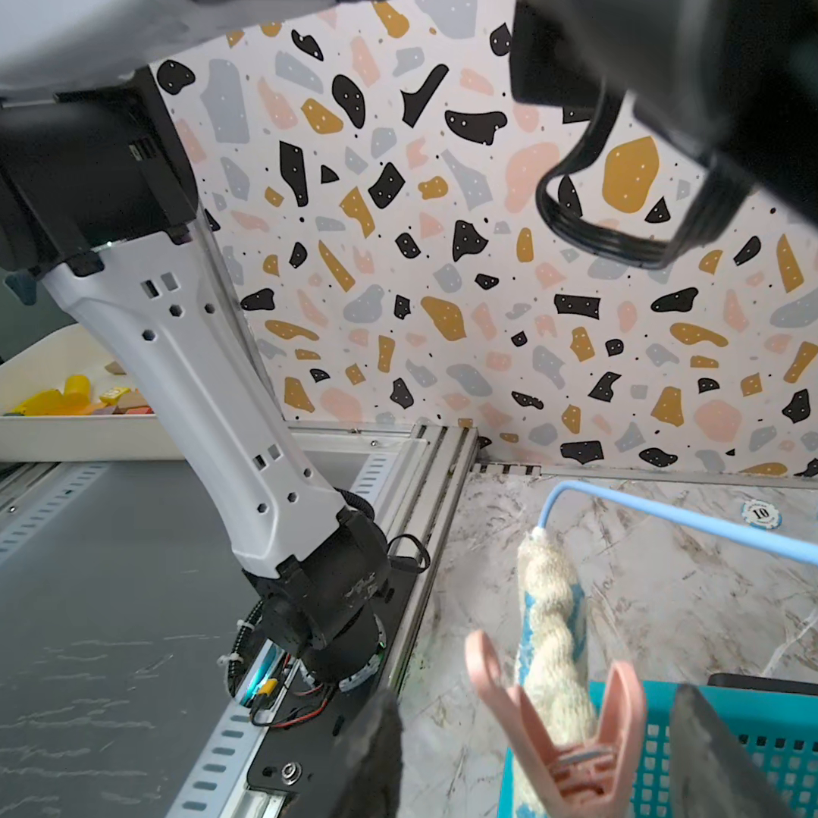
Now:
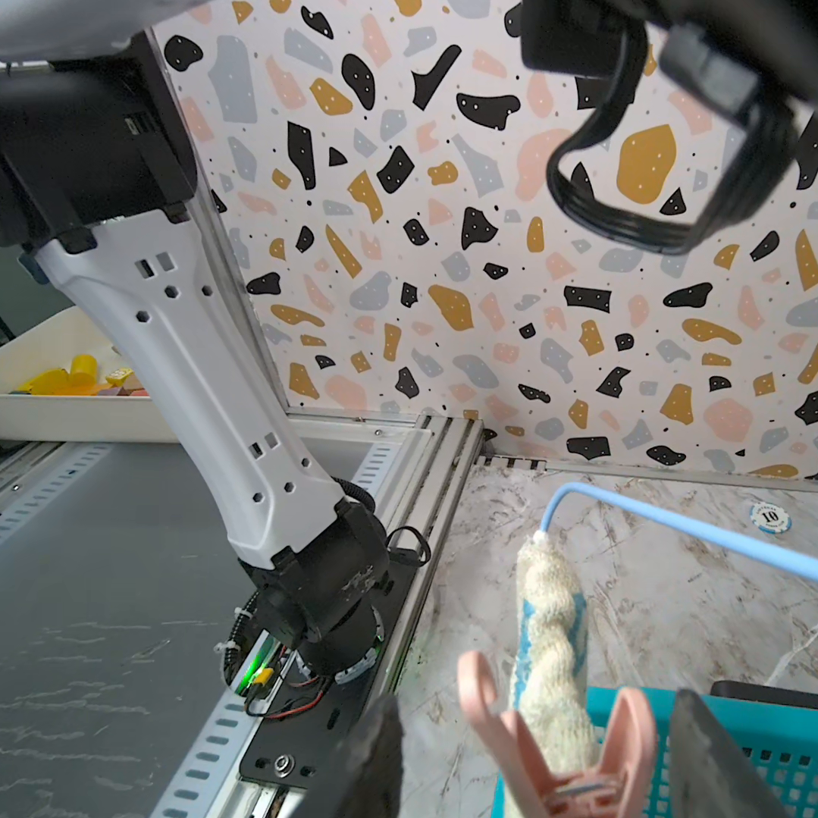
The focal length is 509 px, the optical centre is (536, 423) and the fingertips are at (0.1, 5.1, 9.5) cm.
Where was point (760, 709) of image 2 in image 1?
[755, 697]
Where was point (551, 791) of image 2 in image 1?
[554, 760]
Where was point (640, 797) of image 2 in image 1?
[634, 763]
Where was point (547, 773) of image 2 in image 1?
[551, 745]
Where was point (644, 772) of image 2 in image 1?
[636, 736]
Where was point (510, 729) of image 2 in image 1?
[514, 700]
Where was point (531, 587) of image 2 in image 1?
[531, 580]
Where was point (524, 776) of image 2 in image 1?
[528, 744]
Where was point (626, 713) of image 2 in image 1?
[618, 682]
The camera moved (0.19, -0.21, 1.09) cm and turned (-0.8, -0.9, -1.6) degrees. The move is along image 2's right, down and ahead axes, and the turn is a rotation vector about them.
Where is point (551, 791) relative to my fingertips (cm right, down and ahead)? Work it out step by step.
Same point in image 1: (554, 760)
Lens distortion: small
With the camera's turn undone = (554, 760) rotated by (0.8, 0.9, 1.6) degrees = (553, 751)
Disparity in y = 751 - 791 = -40 px
Pixels from centre = 751 - 423 = 328 px
Depth = (focal length * move down - pixels from centre * move ahead) / disparity = (509 * (-0.21) - 328 * 1.09) / (-40) = (-106.89 - 357.52) / (-40) = -464.41 / (-40) = 11.6 cm
Right of the camera ≈ 0.3 cm
Down from the camera ≈ 7.8 cm
From the fingertips = (right, down, depth) - fingertips = (0.3, 7.8, 11.6) - (0.1, 5.1, 9.5) = (0.2, 2.7, 2.1) cm
Would the fingertips close on that exact spot? no
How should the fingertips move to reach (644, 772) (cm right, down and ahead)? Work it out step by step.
Same point in image 1: (636, 736)
Lens distortion: small
With the camera's turn undone = (636, 736) rotated by (0.8, 0.9, 1.6) degrees = (635, 730)
Disparity in y = 730 - 772 = -42 px
Pixels from centre = 730 - 423 = 307 px
Depth = (focal length * move down - pixels from centre * move ahead) / disparity = (509 * (-0.21) - 307 * 1.09) / (-42) = (-106.89 - 334.63) / (-42) = -441.52 / (-42) = 10.5 cm
Right of the camera ≈ 2.2 cm
Down from the camera ≈ 6.7 cm
From the fingertips = (right, down, depth) - fingertips = (2.2, 6.7, 10.5) - (0.1, 5.1, 9.5) = (2.1, 1.6, 1.0) cm
Would the fingertips close on that exact spot? no
